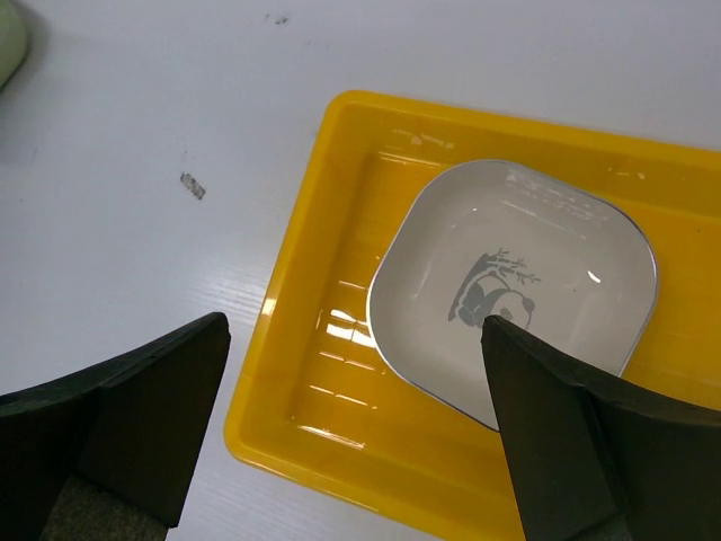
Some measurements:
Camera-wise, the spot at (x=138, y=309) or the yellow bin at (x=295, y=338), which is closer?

the yellow bin at (x=295, y=338)

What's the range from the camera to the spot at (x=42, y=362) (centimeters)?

~36.7 cm

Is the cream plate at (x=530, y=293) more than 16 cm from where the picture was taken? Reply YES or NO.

YES

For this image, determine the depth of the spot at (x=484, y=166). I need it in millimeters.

~272 mm

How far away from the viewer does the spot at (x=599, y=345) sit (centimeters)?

~26.0 cm

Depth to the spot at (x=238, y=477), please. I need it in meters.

~0.318 m

